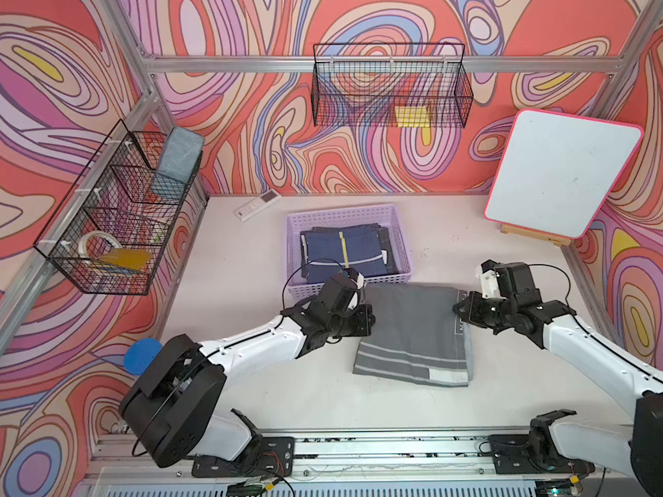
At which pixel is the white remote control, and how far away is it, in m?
(266, 200), 1.191 m
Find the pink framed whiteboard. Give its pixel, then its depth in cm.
(556, 193), 98.5 cm
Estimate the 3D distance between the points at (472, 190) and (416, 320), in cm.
58.0
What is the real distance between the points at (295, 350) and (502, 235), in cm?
77.4
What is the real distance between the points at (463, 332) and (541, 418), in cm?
22.4
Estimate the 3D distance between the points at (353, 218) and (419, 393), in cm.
51.7
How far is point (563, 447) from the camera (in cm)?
62.3
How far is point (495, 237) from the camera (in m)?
1.117
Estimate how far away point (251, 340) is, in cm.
53.4
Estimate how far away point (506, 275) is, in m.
0.702
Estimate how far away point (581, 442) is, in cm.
57.9
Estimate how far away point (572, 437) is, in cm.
60.0
